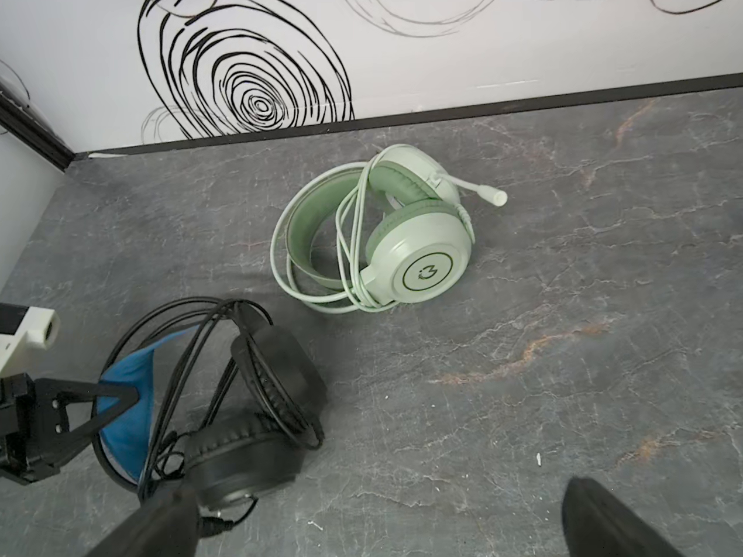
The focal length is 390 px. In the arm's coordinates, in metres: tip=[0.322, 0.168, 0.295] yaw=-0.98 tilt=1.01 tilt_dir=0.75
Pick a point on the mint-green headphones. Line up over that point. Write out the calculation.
Mint-green headphones: pixel (416, 247)
Where the gripper would land: (458, 511)
Gap right in the picture ≈ -0.008 m
Gap up in the picture ≈ 0.188 m
Picture right, in the arm's axes = (cos(yaw), sin(yaw)) = (cos(-0.98), sin(-0.98)) = (0.557, -0.830)
Picture up, in the arm's axes = (-sin(yaw), cos(yaw)) = (0.830, 0.557)
Move = gap right × picture right + gap up × picture up = -0.008 × (0.557, -0.830) + 0.188 × (0.830, 0.557) = (0.152, 0.111) m
Target = tip + move = (0.322, 0.168) + (0.152, 0.111) = (0.474, 0.279) m
Length of the move = √(0.152² + 0.111²) = 0.188 m
Already lined up (within 0.02 m)? 0.188 ≥ 0.02, so no
